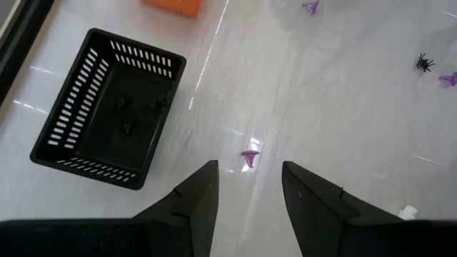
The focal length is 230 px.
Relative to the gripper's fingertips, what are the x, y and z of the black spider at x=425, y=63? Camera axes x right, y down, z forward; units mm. (312, -129, 267)
